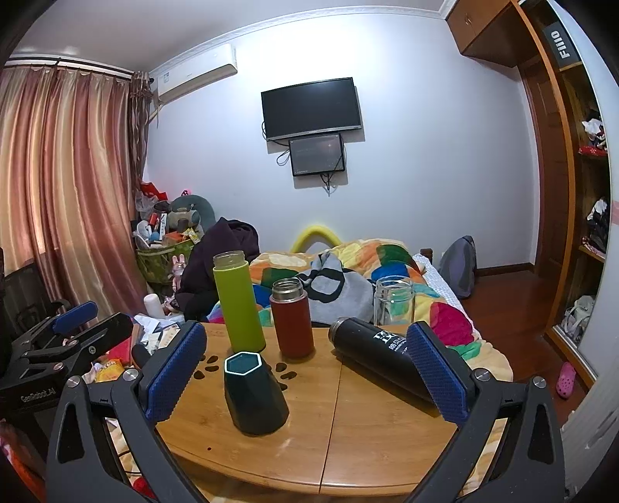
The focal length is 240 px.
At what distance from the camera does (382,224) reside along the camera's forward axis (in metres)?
1.83

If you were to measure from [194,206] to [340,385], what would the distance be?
202.2cm

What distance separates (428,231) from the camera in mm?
1764

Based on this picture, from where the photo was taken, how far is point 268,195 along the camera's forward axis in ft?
6.31

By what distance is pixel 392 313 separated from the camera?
343 mm

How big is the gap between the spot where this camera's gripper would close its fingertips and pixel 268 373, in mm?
154

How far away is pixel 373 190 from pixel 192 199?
155.4cm

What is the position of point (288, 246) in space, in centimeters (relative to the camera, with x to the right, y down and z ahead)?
(-12.6, -9.1, 203.0)

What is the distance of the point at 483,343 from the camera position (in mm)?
449

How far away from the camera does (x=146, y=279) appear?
5.986 ft

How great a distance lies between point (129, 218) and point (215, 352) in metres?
2.06

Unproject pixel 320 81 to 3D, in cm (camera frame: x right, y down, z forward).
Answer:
(12.8, -136.8, 149.3)

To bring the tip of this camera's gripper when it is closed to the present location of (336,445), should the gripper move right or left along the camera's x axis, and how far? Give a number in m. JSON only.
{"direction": "right", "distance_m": 0.035}

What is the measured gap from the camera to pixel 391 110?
1524mm

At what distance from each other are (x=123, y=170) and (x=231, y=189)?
1134mm

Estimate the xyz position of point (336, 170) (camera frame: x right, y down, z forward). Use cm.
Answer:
(24.5, -65.4, 172.8)

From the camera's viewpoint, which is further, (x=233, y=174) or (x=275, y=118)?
(x=233, y=174)

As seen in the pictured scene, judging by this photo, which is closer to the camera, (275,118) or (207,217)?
(275,118)

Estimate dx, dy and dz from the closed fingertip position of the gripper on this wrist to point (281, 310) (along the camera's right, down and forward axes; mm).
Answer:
(-35, 47, 233)

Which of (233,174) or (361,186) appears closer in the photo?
(361,186)

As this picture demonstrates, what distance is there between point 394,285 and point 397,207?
1.59 metres

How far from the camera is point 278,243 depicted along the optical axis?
6.687ft

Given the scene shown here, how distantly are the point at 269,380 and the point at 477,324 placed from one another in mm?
1519

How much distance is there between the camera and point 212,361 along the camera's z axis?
38.6 centimetres

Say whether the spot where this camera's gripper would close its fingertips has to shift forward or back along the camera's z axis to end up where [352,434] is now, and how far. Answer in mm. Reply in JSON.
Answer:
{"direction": "forward", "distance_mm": 88}
